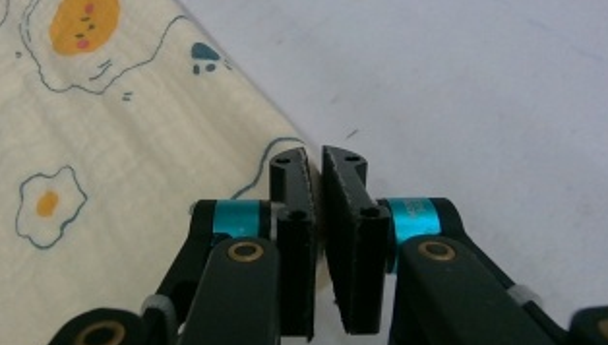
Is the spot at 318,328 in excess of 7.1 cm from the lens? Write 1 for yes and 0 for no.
1

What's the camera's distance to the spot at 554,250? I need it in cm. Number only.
12.1

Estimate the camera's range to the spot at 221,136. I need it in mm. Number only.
132

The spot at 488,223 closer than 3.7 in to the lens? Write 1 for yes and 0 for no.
0

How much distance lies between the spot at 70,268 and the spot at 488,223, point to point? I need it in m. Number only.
0.133

